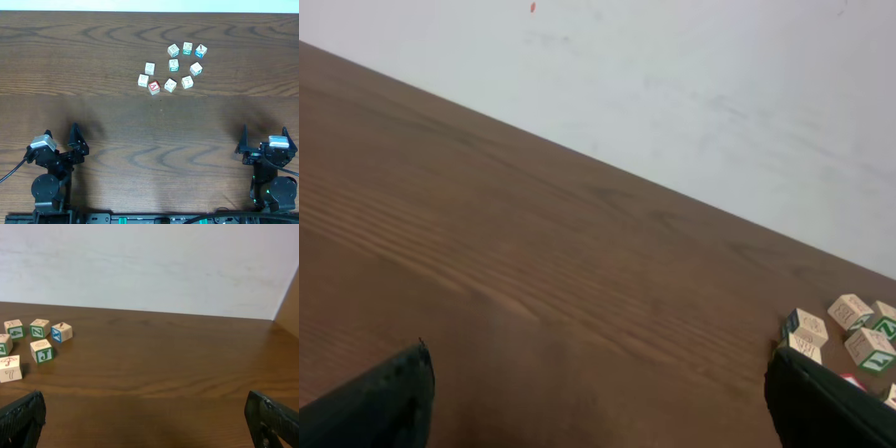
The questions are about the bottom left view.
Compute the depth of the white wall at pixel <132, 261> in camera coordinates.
The depth of the white wall at pixel <132, 261> is 54.5 centimetres.

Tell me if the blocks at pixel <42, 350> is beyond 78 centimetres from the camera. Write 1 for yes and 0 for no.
0

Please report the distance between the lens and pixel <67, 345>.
The picture puts pixel <67, 345> at a depth of 41.6 centimetres.

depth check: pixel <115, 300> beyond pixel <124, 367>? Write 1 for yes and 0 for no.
1

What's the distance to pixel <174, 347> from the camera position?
The estimated depth of pixel <174, 347> from the camera is 47.0 centimetres.

